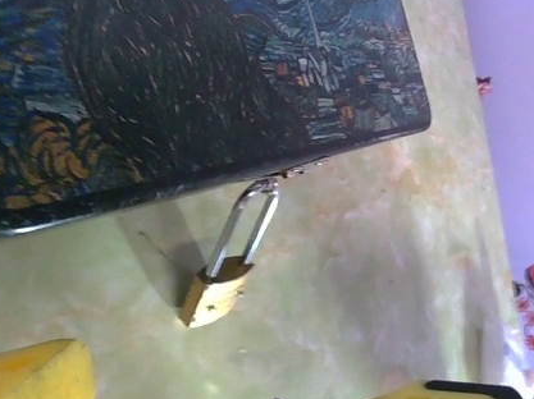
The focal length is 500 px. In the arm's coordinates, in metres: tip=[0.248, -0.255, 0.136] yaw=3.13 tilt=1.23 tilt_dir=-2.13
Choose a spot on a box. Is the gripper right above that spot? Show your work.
Box: at (155, 24)
Spot straight below the gripper: (184, 343)
Error right in the picture ≈ -0.023 m
Error up in the picture ≈ 0.075 m
Picture right, in the arm's axes = (cos(yaw), sin(yaw)) = (cos(3.13), sin(3.13)) = (-1.000, 0.012)
Picture up, in the arm's axes = (-sin(yaw), cos(yaw)) = (-0.012, -1.000)
Move = error right × picture right + error up × picture up = -0.023 × (-1.000, 0.012) + 0.075 × (-0.012, -1.000) = (0.022, -0.075) m
Target = tip + move = (0.248, -0.255) + (0.022, -0.075) = (0.270, -0.330) m
Distance to move = √(0.022² + (-0.075)²) = 0.078 m
Lined up (within 0.02 m)? 0.078 ≥ 0.02, so no
